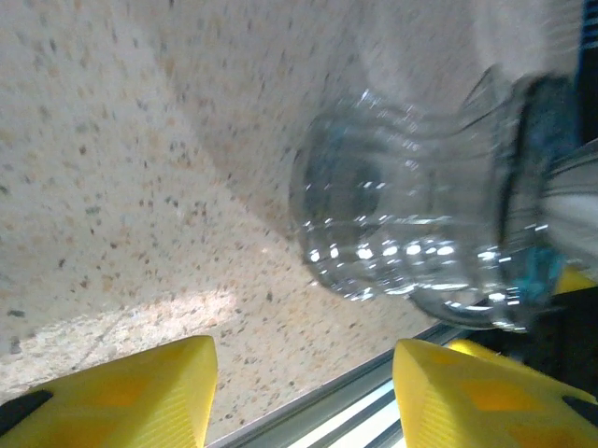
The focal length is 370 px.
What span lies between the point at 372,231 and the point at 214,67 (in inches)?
3.68

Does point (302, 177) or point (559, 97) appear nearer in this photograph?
point (559, 97)

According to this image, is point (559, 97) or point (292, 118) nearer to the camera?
point (559, 97)

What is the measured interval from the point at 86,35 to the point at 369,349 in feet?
0.741

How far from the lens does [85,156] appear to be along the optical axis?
11.9 cm

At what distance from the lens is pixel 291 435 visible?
7.91 inches

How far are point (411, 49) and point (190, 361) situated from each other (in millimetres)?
244

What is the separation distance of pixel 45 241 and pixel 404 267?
129 mm

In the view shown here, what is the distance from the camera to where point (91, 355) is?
4.97 inches

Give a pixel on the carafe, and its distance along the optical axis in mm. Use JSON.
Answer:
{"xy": [411, 232], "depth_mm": 141}

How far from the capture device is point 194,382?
3.02 inches

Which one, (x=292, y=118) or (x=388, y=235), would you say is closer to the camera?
(x=388, y=235)

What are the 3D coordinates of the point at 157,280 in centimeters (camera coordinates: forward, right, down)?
(14.0, -5.5, 2.2)

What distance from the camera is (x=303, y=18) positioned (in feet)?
0.579

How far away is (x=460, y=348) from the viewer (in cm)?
19.0

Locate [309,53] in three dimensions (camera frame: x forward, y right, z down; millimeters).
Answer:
(182, 5, -86)

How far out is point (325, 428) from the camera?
8.67 inches

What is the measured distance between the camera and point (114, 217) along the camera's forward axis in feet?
0.418
